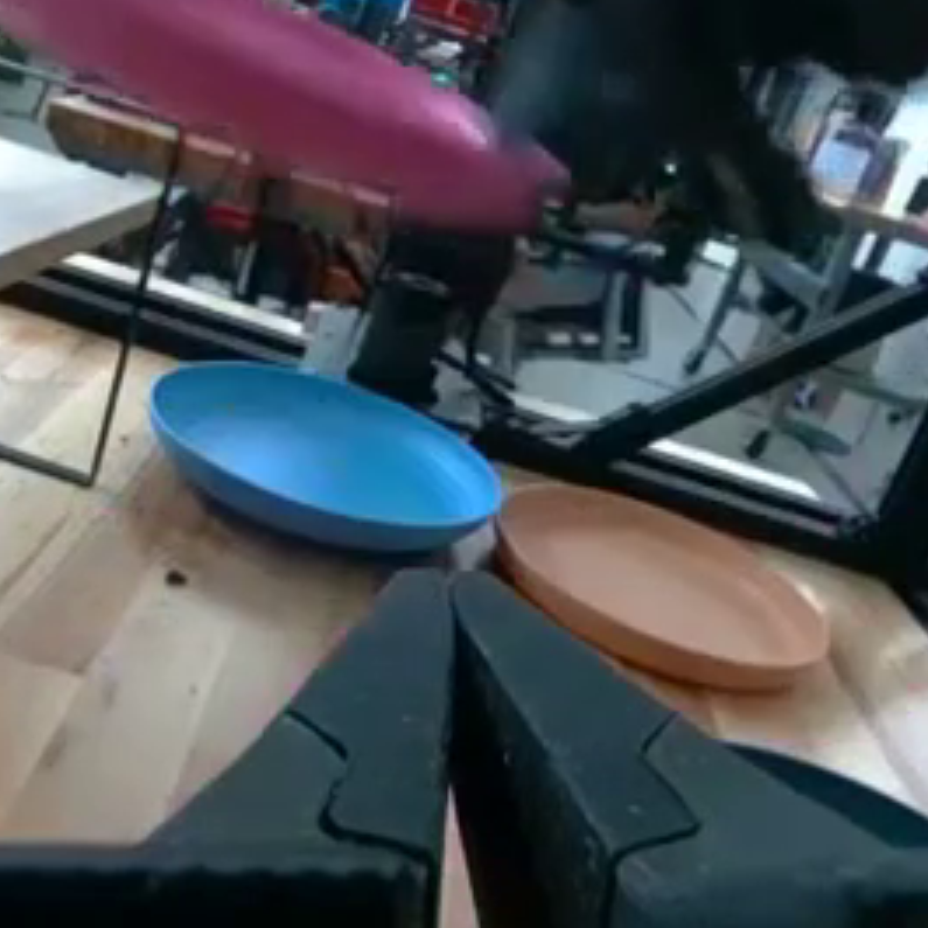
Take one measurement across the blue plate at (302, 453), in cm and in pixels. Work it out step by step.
Real span ≈ 18.8 cm
Edge pixels: (152, 403), (488, 515)
Apparent span = √((488 - 152)² + (515 - 403)²) = 354 px
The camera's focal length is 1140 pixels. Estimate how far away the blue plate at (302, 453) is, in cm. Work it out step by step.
Distance from the camera = focal length · real span / apparent span = 1140 · 18.8 / 354 = 60.5 cm
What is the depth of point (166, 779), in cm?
37.0
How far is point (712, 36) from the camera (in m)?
0.353
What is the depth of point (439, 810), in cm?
6.3
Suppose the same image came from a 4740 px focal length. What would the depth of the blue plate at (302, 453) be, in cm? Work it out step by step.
Distance from the camera = focal length · real span / apparent span = 4740 · 18.8 / 354 = 251.7 cm
